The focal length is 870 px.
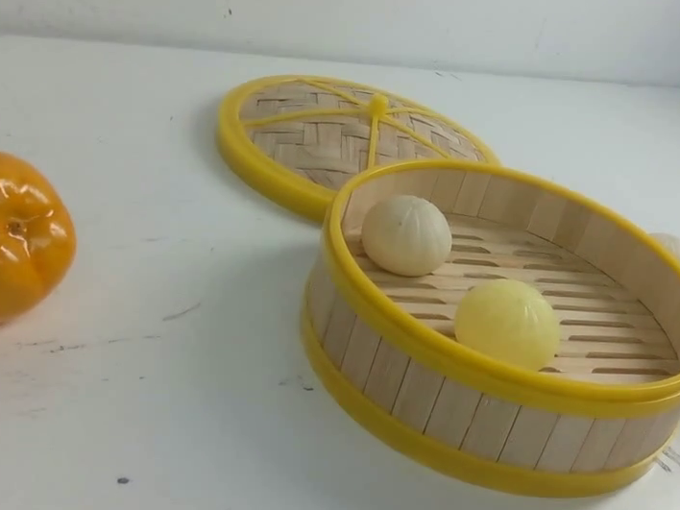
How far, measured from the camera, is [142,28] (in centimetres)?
75.2

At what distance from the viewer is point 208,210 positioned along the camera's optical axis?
552 millimetres

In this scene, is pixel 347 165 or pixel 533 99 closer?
pixel 347 165

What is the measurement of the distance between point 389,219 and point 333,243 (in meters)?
0.054

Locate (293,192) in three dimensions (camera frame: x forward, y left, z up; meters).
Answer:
(0.571, 0.030, 0.041)

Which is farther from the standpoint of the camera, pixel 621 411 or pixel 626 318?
pixel 626 318

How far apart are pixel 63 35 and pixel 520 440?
20.56 inches

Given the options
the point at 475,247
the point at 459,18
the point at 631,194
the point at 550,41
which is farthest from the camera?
the point at 550,41

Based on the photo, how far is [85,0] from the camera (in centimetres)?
72.0

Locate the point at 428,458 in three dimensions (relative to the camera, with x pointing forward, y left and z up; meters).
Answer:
(0.408, -0.042, -0.097)

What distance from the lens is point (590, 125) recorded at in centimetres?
87.3

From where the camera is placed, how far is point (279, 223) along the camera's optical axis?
562 mm

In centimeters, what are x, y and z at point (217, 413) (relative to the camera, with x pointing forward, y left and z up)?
(40.6, 5.6, -7.3)

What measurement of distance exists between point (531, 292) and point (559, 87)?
1.868ft

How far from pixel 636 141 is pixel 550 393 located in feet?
1.851

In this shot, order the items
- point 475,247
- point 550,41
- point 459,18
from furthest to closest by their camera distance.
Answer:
point 550,41
point 459,18
point 475,247

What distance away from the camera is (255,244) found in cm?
53.4

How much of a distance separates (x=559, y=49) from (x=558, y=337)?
0.591m

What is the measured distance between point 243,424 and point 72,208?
0.619 feet

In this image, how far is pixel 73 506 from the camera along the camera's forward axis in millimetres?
348

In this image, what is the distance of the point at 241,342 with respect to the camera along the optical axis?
45.4 centimetres

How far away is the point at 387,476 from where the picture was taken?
0.398 meters

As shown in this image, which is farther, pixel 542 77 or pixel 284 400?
pixel 542 77
